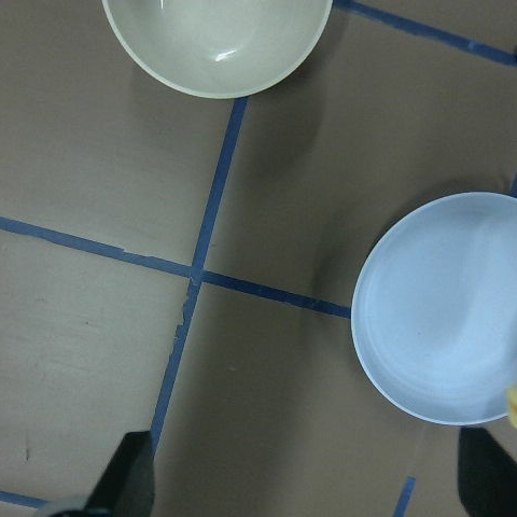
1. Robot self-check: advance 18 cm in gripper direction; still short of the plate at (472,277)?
yes
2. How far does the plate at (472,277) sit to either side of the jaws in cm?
16.9 cm right
